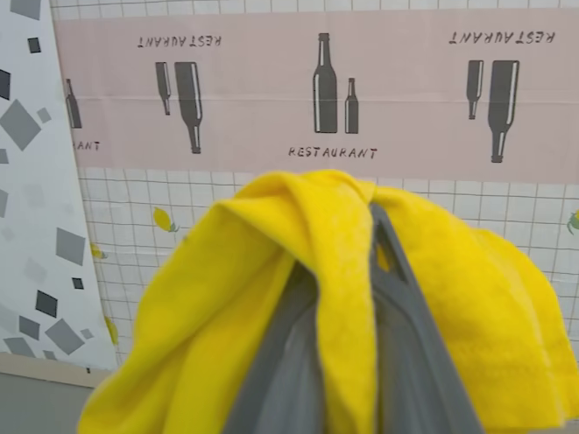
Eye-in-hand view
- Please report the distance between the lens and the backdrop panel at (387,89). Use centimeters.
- Its depth is about 72.6 cm.
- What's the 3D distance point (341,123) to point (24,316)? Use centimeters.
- Just about 94.0 cm.
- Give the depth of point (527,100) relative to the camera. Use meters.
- About 0.677 m from the camera.
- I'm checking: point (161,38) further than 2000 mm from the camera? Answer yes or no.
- No
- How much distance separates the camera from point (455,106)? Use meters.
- 0.708 m or so.
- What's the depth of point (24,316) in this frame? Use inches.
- I'd estimate 44.8 in.
